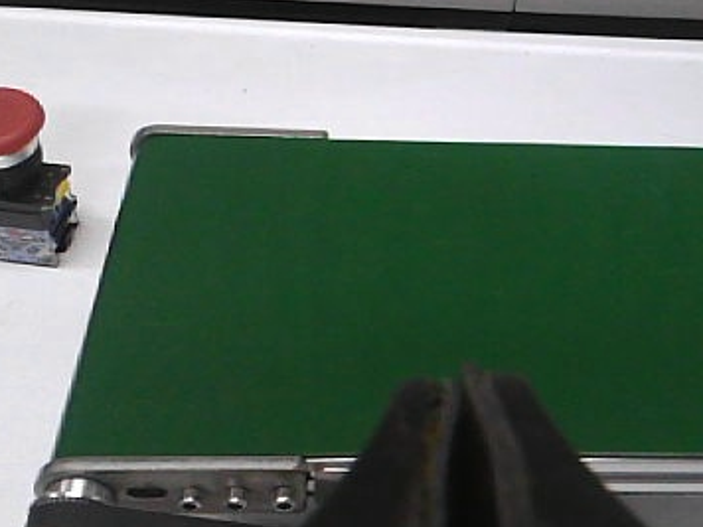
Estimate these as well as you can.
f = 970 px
From where the picture was taken, the point at [46, 271] is about 17.8 inches away.
The point at [289, 143] lies at roughly 15.9 inches from the camera.
Measured from the camera, the point at [486, 524] is 3.7 inches away.
The point at [652, 285] sits 13.9 inches from the camera.
A string stretched from the point at [486, 524] to the point at [411, 87] would measure 18.2 inches.
The range from the camera to the point at [468, 449] is 4.2 inches.
The Euclidean distance from the point at [289, 143] to the point at [46, 271] measures 5.1 inches.
The nearer to the camera, of the point at [542, 263] and the point at [411, 87], is the point at [542, 263].
